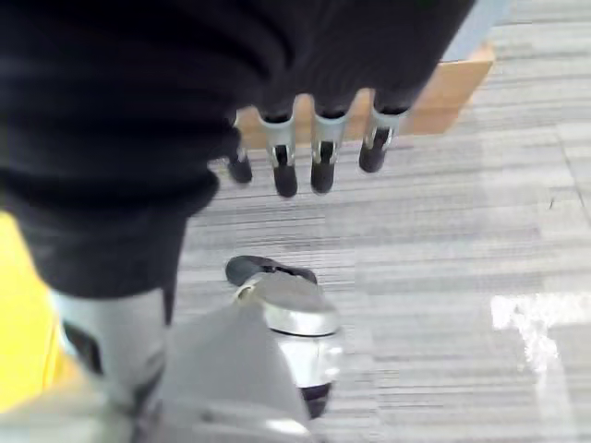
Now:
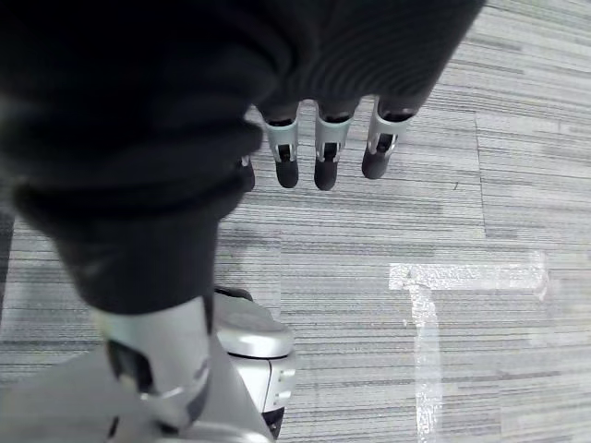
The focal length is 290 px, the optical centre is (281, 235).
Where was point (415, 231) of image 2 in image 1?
[513, 259]
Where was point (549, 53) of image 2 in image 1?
out of view
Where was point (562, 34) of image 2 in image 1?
out of view
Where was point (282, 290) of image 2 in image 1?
[372, 334]
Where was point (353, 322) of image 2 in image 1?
[458, 368]
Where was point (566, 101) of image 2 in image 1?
out of view
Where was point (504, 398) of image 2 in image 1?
out of view
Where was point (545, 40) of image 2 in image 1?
out of view
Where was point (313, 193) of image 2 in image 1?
[389, 231]
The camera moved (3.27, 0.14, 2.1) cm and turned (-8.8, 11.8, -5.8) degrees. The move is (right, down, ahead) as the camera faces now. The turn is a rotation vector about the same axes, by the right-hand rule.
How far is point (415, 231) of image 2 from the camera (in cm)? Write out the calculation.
Match in image 1: (513, 259)
Lens distortion: small
With the camera's turn undone = (513, 259) rotated by (8.8, -11.8, 5.8) degrees = (426, 232)
Shift in x = 426 - 415 = 11 px
Pixels from centre = 426 - 281 = 145 px
Depth = (focal length × move right - pixels from centre × move ahead) / shift = (290 × 3.27 - 145 × 2.1) / 11 = (948.3 - 304.5) / 11 = 643.8 / 11 = 58.5 cm
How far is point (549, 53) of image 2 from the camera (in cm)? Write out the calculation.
Match in image 1: out of view, so can't triangulate
Estimated depth ≈ 69.4 cm
